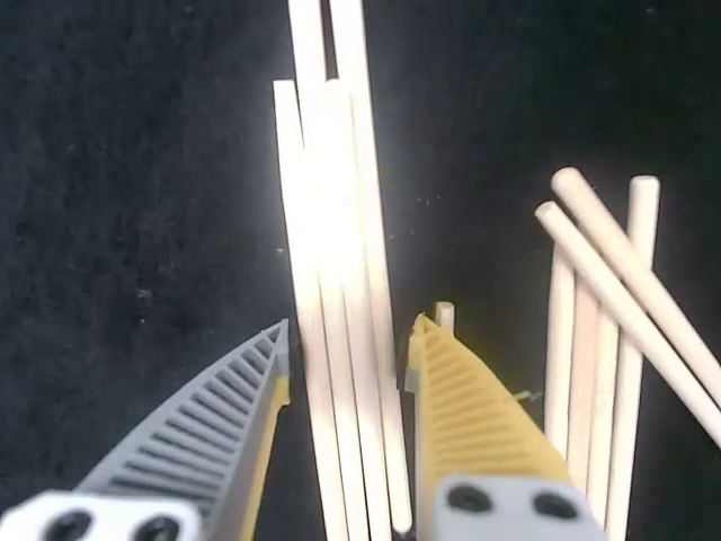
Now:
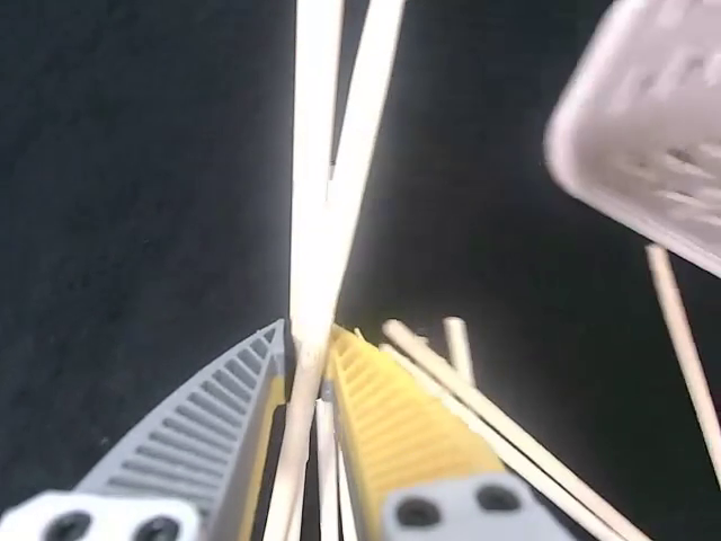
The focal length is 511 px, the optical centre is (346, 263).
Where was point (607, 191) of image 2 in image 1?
out of view
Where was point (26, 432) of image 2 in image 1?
[38, 275]
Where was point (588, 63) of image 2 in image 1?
out of view
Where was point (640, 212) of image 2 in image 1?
out of view
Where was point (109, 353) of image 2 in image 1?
[146, 178]
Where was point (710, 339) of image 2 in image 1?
out of view
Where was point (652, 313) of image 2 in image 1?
out of view
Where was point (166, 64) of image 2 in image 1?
out of view
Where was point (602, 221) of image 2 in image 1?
out of view
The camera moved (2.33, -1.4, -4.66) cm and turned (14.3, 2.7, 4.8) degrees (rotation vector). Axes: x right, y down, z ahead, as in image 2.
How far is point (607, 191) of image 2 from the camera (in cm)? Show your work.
Match in image 1: out of view, so can't triangulate
Depth: about 15.8 cm
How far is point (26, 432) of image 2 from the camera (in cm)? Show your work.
Match in image 1: (38, 275)
Lens distortion: small
With the camera's turn undone = (38, 275) rotated by (-14.3, -2.7, -4.8) degrees = (-3, 438)
Shift in x = -3 - 26 = -29 px
Pixels from centre = -3 - 346 = -349 px
Depth = (focal length * move right - pixels from centre * move ahead) / shift = (511 * 2.33 - (-349) * (-4.66)) / (-29) = (1190.63 - 1626.34) / (-29) = -435.71 / (-29) = 15.0 cm
